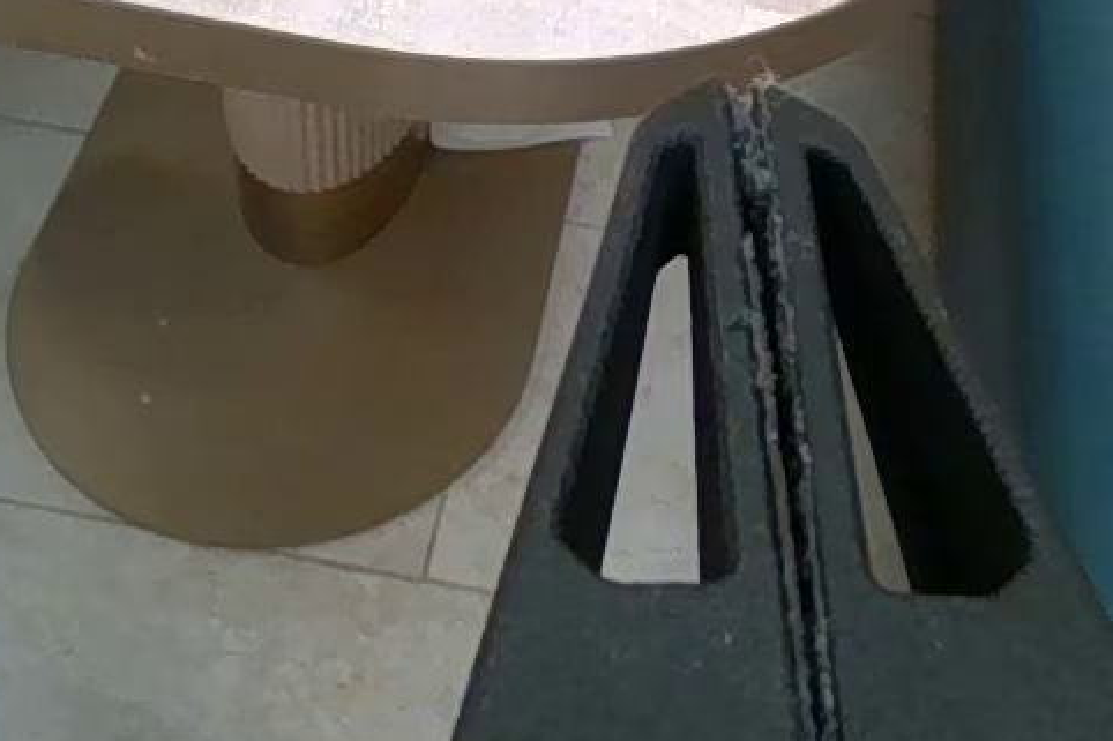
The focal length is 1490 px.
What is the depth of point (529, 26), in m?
0.307
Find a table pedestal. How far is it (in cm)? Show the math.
Location: (262, 395)
Edge pixels: (17, 282), (529, 368)
Apparent size = sqrt((529 - 17)**2 + (368 - 282)**2) = 519 px
Actual size ~ 39.7 cm
Distance from the camera = focal length * actual size / apparent size = 1490 * 39.7 / 519 = 114.0 cm
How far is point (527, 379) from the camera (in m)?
1.117
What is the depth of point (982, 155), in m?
0.849
